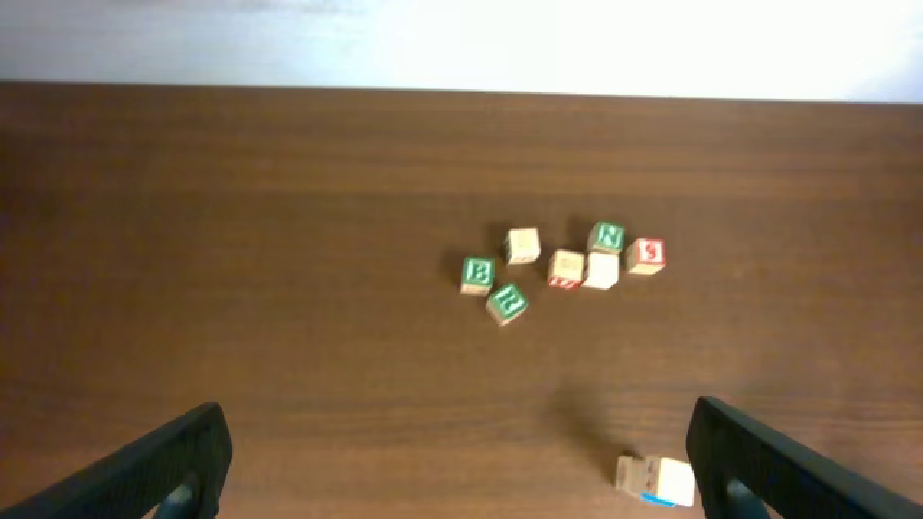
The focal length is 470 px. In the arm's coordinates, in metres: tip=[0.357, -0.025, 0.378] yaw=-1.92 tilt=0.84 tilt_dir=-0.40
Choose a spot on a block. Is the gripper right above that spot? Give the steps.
Block: at (479, 271)
Spot straight below the gripper: (437, 445)
Error right in the image ≈ 0.037 m
Error up in the image ≈ 0.169 m
Image right, in the arm's axes = (cos(yaw), sin(yaw)) = (cos(-1.92), sin(-1.92)) = (-0.342, -0.940)
Image up, in the arm's axes = (-sin(yaw), cos(yaw)) = (0.940, -0.342)
Move = error right × image right + error up × image up = 0.037 × (-0.342, -0.940) + 0.169 × (0.940, -0.342) = (0.146, -0.093) m
New position = tip + move = (0.357, -0.025) + (0.146, -0.093) = (0.503, -0.118) m
Length of the move = √(0.146² + (-0.093)²) = 0.173 m
Lined up (within 0.02 m)? 0.173 ≥ 0.02, so no
